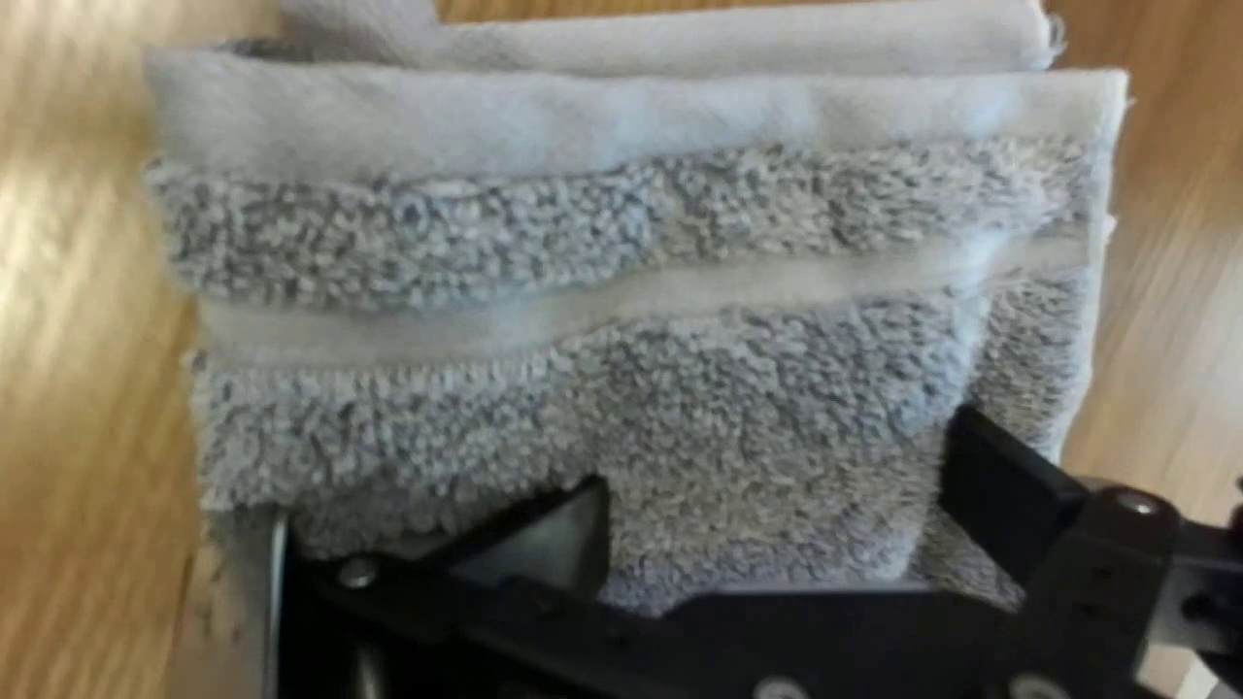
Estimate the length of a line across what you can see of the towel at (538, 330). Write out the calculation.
Physical size ≈ 15.8 cm
Edge pixels: (204, 320), (1090, 348)
Size in the image = √((1090 - 204)² + (348 - 320)²) = 886 px
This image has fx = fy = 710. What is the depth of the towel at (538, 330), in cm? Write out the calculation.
Depth = focal length × physical size / size in the image = 710 × 15.8 / 886 = 12.7 cm
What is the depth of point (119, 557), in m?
0.11
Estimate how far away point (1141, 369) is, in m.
0.18
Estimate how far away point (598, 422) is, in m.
0.13
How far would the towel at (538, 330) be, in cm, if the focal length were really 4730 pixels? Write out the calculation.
Depth = focal length × physical size / size in the image = 4730 × 15.8 / 886 = 84.3 cm
